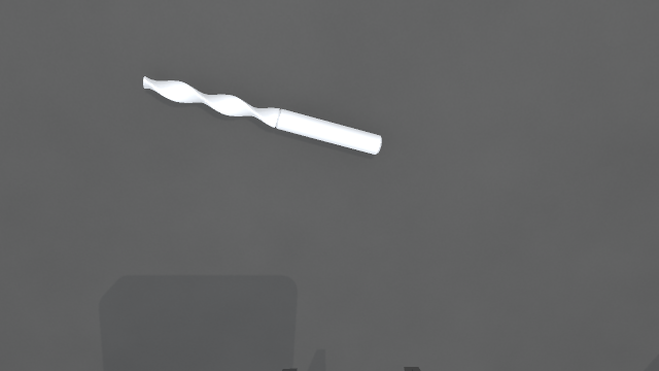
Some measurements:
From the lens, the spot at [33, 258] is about eight inches away.
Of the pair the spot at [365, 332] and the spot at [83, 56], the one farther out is the spot at [365, 332].
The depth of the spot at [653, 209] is eight inches.
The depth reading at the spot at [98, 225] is eight inches.
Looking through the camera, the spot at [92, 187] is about seven inches away.
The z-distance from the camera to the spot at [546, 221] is eight inches.
